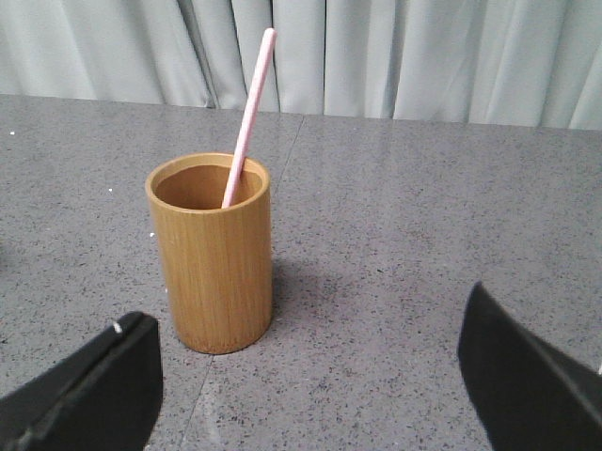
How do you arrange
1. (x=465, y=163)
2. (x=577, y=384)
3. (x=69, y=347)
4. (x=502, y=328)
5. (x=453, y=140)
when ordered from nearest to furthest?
(x=577, y=384)
(x=502, y=328)
(x=69, y=347)
(x=465, y=163)
(x=453, y=140)

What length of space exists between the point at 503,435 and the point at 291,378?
25.6 centimetres

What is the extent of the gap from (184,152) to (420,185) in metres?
0.312

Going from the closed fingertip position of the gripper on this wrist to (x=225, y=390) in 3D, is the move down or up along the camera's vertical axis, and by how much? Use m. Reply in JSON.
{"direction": "down", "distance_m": 0.092}

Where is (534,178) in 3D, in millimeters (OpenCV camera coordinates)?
(289, -44, 569)

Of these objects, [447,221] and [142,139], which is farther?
[142,139]

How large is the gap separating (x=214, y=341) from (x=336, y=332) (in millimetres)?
96

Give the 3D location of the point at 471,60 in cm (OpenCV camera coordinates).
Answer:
(24.8, -22.0, 66.6)

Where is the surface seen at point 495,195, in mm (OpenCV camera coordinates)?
(228, -22, 539)

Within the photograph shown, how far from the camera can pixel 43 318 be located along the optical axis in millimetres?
383

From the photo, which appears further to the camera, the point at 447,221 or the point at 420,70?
the point at 420,70

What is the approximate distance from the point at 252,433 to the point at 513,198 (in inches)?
15.50

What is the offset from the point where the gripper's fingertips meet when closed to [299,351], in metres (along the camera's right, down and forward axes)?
(-0.002, 0.073, 0.238)

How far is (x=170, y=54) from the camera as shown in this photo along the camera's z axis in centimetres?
73.6

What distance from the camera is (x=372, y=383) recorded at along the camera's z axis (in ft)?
1.089

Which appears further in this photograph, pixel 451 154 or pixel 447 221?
pixel 451 154

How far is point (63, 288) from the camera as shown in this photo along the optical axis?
0.411 meters

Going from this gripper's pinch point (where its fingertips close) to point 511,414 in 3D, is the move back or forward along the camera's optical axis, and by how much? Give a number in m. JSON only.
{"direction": "back", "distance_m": 0.025}

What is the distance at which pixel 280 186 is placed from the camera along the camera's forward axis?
0.556 m

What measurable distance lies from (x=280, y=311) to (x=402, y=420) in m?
0.128

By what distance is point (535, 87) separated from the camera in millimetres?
665

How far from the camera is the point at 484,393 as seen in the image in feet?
0.335

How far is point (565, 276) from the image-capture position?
425 mm

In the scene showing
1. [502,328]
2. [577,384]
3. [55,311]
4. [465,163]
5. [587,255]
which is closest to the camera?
[577,384]

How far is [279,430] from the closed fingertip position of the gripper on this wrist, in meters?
0.216

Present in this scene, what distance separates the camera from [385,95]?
713 mm

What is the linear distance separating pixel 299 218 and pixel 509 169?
28.6 centimetres
